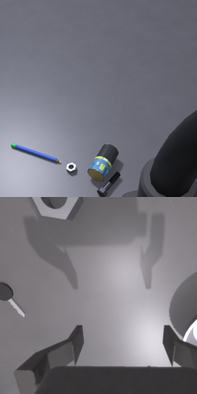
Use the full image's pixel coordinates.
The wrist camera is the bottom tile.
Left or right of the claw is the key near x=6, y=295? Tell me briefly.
Left, judging by the image.
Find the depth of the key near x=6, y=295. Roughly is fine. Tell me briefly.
Approximately 19 centimetres.
